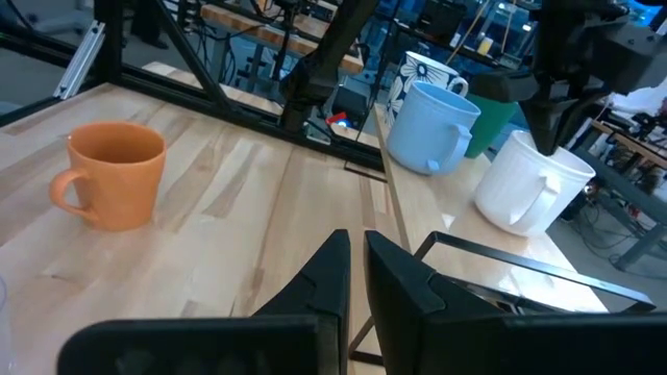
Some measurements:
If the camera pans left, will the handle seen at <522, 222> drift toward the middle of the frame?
no

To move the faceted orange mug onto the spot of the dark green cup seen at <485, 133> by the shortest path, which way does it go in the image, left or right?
right

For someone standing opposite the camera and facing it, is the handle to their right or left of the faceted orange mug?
left

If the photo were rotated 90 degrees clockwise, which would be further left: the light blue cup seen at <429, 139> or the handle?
the handle

